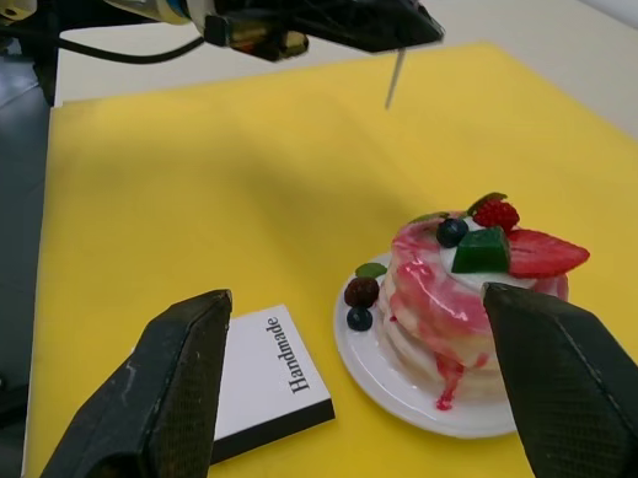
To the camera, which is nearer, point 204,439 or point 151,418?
point 151,418

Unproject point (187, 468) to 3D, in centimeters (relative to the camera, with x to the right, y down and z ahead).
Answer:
(-2.0, 3.5, 7.1)

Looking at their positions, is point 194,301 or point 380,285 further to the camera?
point 380,285

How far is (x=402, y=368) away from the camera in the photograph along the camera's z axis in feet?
0.753

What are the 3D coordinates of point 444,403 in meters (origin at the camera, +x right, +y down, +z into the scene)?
(0.058, 0.076, 0.220)

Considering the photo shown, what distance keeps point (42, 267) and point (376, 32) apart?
0.248 meters

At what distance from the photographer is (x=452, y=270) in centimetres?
20.4

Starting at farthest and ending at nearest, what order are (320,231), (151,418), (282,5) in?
1. (320,231)
2. (282,5)
3. (151,418)

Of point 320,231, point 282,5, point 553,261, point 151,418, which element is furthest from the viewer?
point 320,231

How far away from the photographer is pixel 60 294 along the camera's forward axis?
0.945 feet

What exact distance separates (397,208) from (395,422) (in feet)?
0.539

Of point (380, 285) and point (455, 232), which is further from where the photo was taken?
point (380, 285)

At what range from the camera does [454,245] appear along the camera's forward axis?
211 mm

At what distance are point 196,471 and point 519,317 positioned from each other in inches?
2.40

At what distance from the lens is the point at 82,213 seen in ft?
1.122

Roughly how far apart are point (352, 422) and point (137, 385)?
18.6cm

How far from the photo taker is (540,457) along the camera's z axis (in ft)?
0.254

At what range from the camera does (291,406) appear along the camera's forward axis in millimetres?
222

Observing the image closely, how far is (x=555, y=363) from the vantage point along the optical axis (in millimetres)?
72

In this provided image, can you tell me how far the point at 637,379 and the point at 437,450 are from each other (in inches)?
7.12

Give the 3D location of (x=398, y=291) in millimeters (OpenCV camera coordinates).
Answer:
(37, 24, 221)

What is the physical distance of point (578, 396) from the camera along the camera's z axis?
6.6 cm

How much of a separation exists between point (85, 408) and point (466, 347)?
16.9 centimetres
